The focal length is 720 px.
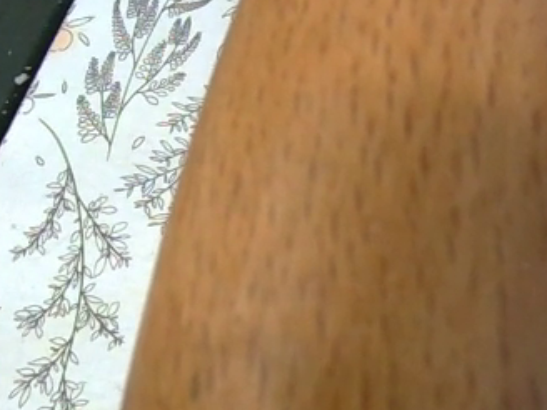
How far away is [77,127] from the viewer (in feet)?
0.87

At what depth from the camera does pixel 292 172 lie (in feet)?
0.20

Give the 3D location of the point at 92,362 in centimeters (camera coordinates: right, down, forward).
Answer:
(-5.5, 4.9, 23.0)

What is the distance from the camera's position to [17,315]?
0.781ft

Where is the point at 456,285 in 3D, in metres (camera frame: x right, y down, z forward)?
(0.015, 0.007, 0.058)

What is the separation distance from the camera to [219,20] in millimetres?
280

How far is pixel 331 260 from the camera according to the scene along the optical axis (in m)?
0.06

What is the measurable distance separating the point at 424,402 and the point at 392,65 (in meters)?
0.03

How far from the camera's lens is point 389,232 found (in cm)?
5.8

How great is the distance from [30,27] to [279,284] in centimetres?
25.3

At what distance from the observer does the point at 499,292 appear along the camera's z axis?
5.9 centimetres

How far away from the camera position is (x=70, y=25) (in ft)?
0.93

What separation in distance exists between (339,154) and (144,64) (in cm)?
22.5

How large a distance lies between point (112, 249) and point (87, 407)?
0.05m

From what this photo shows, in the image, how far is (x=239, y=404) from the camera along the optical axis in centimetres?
5.5

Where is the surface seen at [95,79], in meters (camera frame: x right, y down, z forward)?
(-0.063, -0.045, 0.273)

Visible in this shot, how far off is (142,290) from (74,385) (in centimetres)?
3.5
